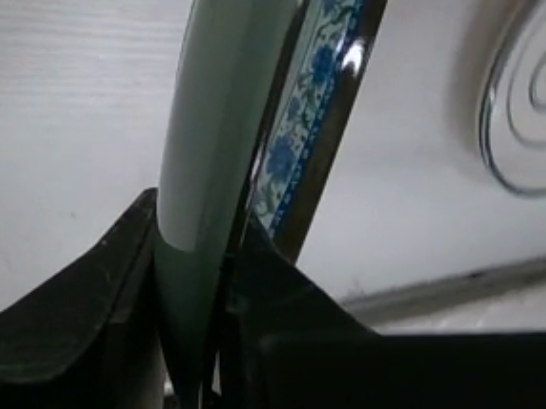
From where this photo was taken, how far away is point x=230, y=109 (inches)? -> 3.8 inches.
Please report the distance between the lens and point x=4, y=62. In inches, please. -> 10.7 inches.
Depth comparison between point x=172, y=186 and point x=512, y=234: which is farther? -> Point x=512, y=234.
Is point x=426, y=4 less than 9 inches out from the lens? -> No.
